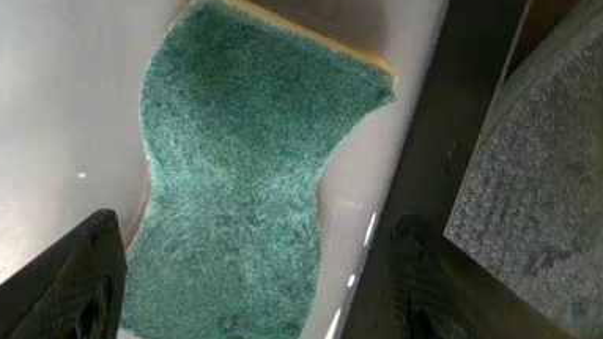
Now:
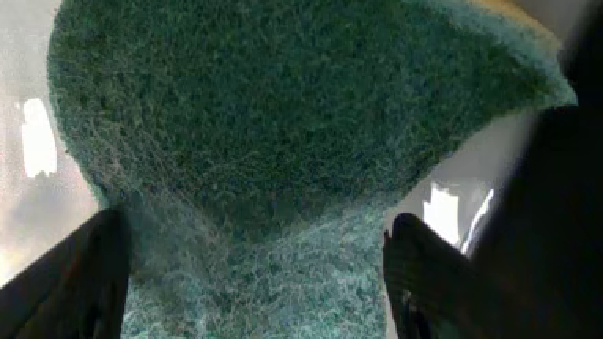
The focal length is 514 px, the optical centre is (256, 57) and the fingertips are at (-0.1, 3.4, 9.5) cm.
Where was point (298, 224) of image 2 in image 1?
[270, 173]
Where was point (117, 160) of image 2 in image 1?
[172, 140]
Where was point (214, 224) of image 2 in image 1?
[225, 171]
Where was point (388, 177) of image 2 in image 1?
[315, 147]
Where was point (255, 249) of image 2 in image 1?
[247, 186]
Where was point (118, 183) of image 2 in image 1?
[170, 155]
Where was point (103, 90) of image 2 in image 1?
[170, 99]
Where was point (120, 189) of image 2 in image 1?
[170, 159]
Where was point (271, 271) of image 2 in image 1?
[255, 204]
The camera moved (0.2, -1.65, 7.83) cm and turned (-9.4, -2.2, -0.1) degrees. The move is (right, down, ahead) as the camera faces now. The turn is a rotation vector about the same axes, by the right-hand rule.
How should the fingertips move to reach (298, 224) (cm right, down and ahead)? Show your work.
Same point in image 1: (270, 173)
Lens distortion: small
Without the rotation = (270, 173) rotated by (9.4, 2.2, 0.1) degrees = (289, 87)
Shift in y = 87 − 224 = -137 px
Pixels from centre = 87 − 57 = 30 px
Depth = (focal length × move down − pixels from centre × move ahead) ÷ shift = (514 × (-1.65) − 30 × 7.83) ÷ (-137) = (-848.1 − 234.9) ÷ (-137) = -1083 ÷ (-137) = 7.9 cm
Right of the camera = (x − centre x) × depth ÷ focal length = (298 − 256) × 7.9 ÷ 514 = 0.6 cm
Down from the camera = (y − centre y) × depth ÷ focal length = (224 − 57) × 7.9 ÷ 514 = 2.6 cm
From the fingertips = (right, down, depth) − fingertips = (0.6, 2.6, 7.9) − (-0.1, 3.4, 9.5) = (0.7, -0.8, -1.6) cm
Between the fingers? maybe
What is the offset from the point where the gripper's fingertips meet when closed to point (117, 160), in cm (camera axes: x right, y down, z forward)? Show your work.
Same point in image 1: (172, 140)
Lens distortion: small
Without the rotation = (172, 140) rotated by (9.4, 2.2, 0.1) degrees = (193, 55)
Shift in y = 55 − 160 = -105 px
Pixels from centre = 55 − 57 = -2 px
Depth = (focal length × move down − pixels from centre × move ahead) ÷ shift = (514 × (-1.65) − (-2) × 7.83) ÷ (-105) = (-848.1 − (-15.66)) ÷ (-105) = -832.44 ÷ (-105) = 7.9 cm
Right of the camera = (x − centre x) × depth ÷ focal length = (117 − 256) × 7.9 ÷ 514 = -2.1 cm
Down from the camera = (y − centre y) × depth ÷ focal length = (160 − 57) × 7.9 ÷ 514 = 1.6 cm
From the fingertips = (right, down, depth) − fingertips = (-2.1, 1.6, 7.9) − (-0.1, 3.4, 9.5) = (-2.0, -1.8, -1.6) cm
Between the fingers? no
